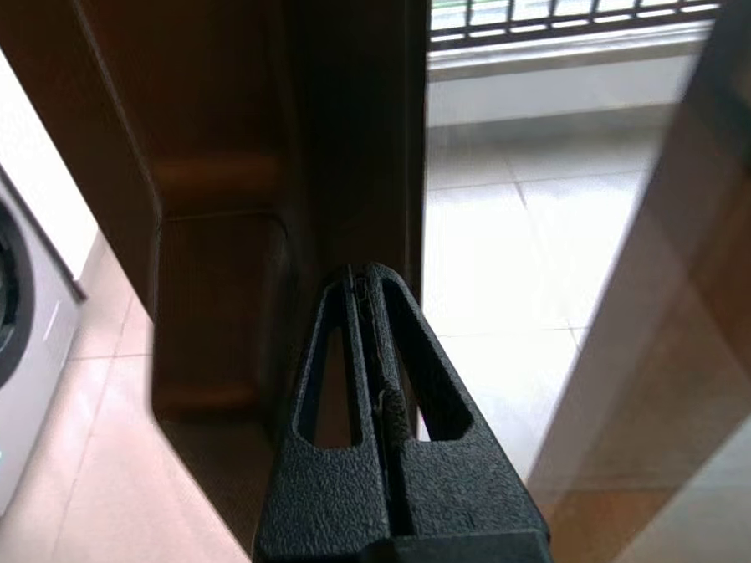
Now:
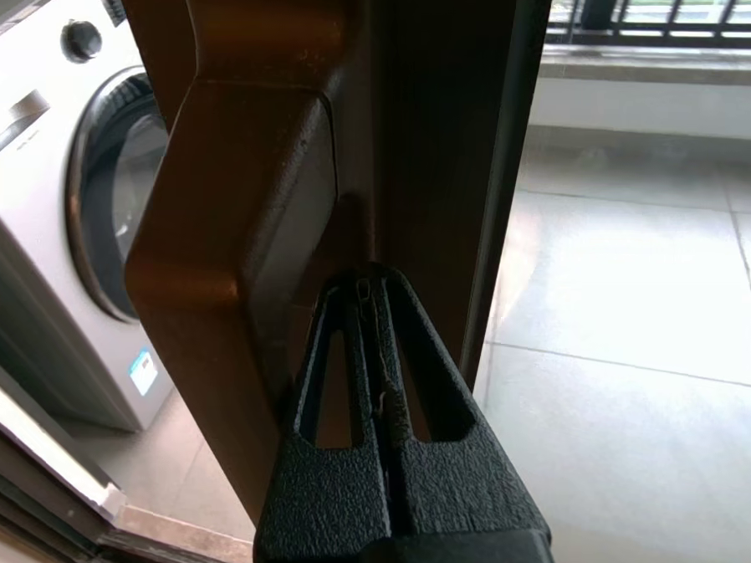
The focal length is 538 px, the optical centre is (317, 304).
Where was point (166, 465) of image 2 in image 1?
[30, 546]
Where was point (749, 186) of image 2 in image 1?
[520, 160]
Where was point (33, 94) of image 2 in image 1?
out of view
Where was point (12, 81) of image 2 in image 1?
out of view
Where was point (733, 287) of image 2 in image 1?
[521, 248]
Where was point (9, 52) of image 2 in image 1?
out of view
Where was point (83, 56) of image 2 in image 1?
out of view
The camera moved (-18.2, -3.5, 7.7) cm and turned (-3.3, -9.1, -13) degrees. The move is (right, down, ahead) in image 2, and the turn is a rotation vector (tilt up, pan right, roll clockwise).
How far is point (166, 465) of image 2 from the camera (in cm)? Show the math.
Match in image 1: (30, 546)
Lens distortion: small
Corrected for the turn = (30, 546) rotated by (3.3, 9.1, 13) degrees = (98, 439)
Disparity in x = 98 − 166 = -68 px
Pixels from centre = 98 − 317 = -219 px
Depth = (focal length × move right − pixels from centre × move ahead) ÷ disparity = (538 × (-18.2) − (-219) × 7.7) ÷ (-68) = (-9791.6 − (-1686.3)) ÷ (-68) = -8105.3 ÷ (-68) = 119.2 cm
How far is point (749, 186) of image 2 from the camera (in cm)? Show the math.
Match in image 1: (520, 160)
Lens distortion: too large to triangulate
Depth ≈ 136.2 cm
